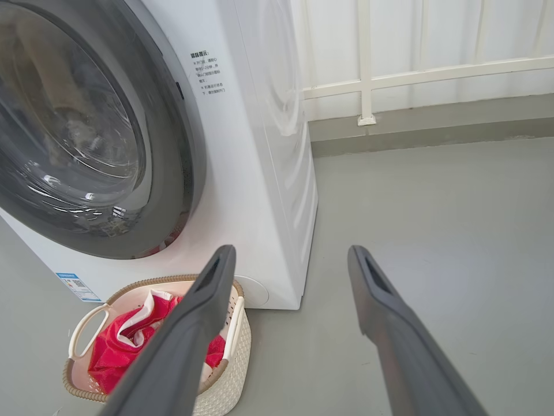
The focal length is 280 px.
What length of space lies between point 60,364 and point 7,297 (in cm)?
47.0

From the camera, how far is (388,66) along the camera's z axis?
1.26 metres

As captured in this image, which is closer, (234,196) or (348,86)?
(234,196)

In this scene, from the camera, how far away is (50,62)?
0.40 metres

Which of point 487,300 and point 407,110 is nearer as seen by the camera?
point 487,300

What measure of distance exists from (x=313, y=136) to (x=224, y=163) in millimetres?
967

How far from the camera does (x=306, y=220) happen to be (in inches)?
29.28

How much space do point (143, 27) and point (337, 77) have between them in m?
1.16

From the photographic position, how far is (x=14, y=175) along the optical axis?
516 mm

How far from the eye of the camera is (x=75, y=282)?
72.0cm

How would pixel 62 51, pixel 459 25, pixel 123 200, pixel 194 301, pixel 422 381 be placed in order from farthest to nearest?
pixel 459 25 → pixel 123 200 → pixel 62 51 → pixel 194 301 → pixel 422 381

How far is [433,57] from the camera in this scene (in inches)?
47.00

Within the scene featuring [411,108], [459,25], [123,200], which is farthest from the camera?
[411,108]

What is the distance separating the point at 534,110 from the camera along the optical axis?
1.08 meters

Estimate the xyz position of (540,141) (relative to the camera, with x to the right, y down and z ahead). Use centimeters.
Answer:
(99.0, -25.1, 103.3)

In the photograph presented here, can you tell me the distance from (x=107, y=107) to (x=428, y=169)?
100.6cm

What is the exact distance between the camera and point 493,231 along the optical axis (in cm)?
72.1

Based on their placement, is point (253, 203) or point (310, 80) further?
point (310, 80)

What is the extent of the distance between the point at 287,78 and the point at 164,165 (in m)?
0.35

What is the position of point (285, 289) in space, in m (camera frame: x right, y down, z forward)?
(0.017, 0.168, 0.574)

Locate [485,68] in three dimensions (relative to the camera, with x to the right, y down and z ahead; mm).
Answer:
(834, -559, 1132)

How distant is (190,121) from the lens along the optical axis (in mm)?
364

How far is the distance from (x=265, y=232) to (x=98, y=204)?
12.13 inches
